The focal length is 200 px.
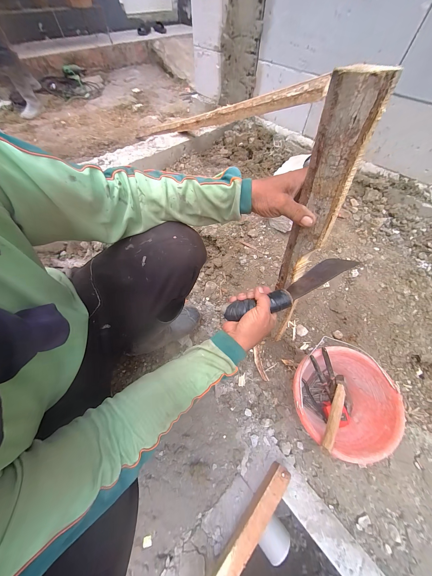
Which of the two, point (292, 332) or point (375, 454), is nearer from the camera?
point (375, 454)

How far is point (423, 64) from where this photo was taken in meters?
0.61

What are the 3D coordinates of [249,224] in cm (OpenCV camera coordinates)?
(13.3, -25.5, 79.2)

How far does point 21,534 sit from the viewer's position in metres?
0.17

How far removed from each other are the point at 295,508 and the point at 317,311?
53.8 cm

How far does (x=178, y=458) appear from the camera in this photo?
55.0cm

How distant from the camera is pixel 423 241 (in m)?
0.72

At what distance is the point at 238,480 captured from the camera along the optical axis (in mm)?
520

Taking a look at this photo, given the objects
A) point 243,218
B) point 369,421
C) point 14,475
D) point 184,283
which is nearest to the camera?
point 14,475

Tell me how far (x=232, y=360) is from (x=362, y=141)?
0.33 m

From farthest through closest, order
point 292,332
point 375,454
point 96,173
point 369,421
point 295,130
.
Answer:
point 295,130 > point 292,332 > point 369,421 > point 375,454 > point 96,173

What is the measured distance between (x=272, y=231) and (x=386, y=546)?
911 millimetres

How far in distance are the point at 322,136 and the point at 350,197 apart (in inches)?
29.60

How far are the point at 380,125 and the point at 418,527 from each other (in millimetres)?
1232

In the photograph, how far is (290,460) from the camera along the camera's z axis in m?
0.55

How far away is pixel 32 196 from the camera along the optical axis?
22.3cm

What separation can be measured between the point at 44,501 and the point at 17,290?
0.21 metres

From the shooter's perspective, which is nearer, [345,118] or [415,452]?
[345,118]

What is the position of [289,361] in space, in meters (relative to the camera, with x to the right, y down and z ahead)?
(0.245, 0.246, 0.659)

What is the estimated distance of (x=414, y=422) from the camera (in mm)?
598

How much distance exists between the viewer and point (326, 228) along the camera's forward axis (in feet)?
1.02

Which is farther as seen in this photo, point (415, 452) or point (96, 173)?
point (415, 452)

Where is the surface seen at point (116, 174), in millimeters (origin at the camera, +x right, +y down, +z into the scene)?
(-150, -170, 296)
